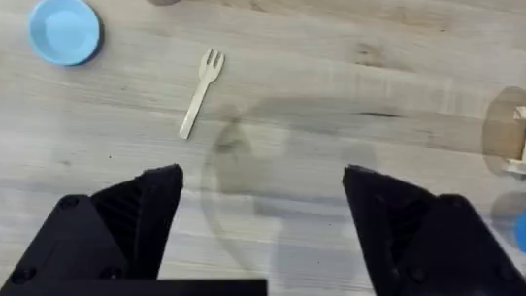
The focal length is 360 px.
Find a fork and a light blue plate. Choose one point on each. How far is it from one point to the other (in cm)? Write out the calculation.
Fork: at (213, 60), depth ≈ 42.5 cm
Light blue plate: at (64, 22), depth ≈ 41.1 cm
Difference across the image ≈ 17.5 cm
Depth difference = 42.5 - 41.1 = 1.4 cm
Straight-line distance = sqrt(difference across the image^2 + depth difference^2) = sqrt(17.5^2 + 1.4^2) = 17.6 cm
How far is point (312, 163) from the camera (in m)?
0.445
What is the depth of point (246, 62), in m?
0.431
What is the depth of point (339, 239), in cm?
45.6
